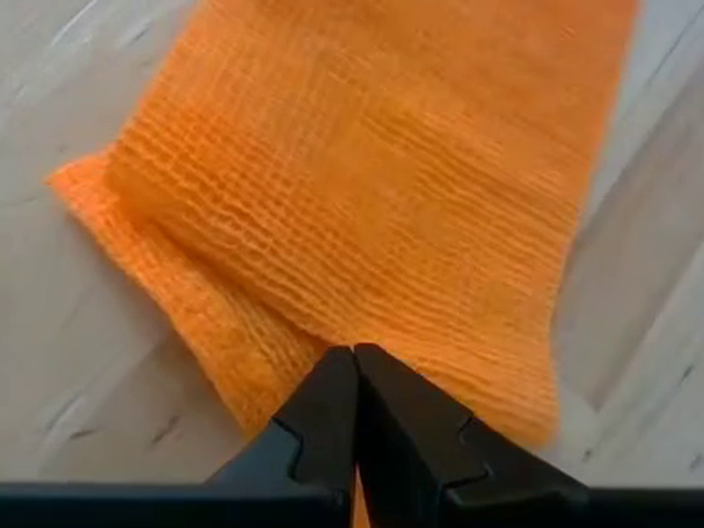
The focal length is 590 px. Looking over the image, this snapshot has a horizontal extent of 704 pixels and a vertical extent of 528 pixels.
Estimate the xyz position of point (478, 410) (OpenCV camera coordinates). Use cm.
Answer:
(2.6, 3.1, 12.5)

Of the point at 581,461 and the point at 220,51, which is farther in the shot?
the point at 581,461

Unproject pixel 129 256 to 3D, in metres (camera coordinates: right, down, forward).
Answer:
(-0.042, -0.001, 0.107)

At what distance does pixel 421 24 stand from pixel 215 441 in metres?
0.104

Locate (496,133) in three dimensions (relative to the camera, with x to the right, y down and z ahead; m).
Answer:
(0.034, -0.031, 0.144)

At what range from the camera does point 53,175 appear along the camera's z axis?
0.108 metres

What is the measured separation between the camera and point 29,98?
0.110 meters

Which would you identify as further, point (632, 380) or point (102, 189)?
point (632, 380)

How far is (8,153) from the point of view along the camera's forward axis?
10.7 cm

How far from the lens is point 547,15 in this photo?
155 millimetres

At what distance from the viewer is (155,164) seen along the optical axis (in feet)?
0.357

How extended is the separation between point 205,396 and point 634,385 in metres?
0.106

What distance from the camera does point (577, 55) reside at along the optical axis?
0.517 ft

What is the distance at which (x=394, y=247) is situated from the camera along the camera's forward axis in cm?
12.7

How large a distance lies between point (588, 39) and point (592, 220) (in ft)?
0.159

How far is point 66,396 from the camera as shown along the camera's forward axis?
0.345 feet

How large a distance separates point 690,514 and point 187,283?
0.295 ft

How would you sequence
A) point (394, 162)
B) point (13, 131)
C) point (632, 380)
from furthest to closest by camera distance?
point (632, 380) → point (394, 162) → point (13, 131)

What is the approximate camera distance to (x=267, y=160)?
4.64 inches

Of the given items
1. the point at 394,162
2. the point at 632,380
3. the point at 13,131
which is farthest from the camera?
the point at 632,380

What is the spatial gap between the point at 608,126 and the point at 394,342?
88 millimetres

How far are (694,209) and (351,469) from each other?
0.145 meters

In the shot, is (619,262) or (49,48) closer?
(49,48)
